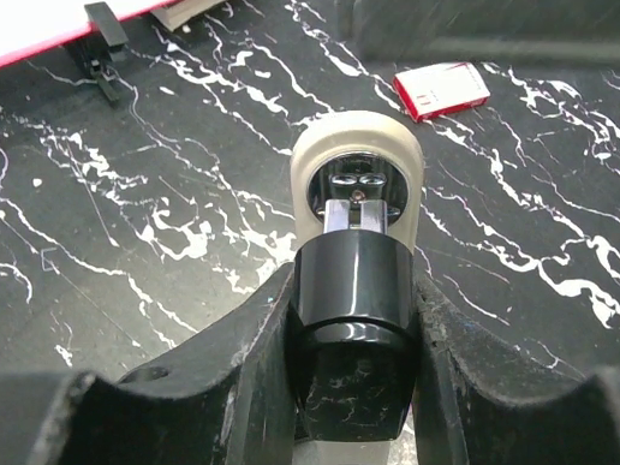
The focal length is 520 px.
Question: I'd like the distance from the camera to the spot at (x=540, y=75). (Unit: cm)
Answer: 43.0

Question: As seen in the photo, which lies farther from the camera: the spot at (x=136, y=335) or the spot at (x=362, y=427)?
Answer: spot at (x=136, y=335)

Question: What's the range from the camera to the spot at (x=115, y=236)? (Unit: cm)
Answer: 32.2

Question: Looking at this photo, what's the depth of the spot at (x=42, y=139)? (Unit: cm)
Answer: 34.1

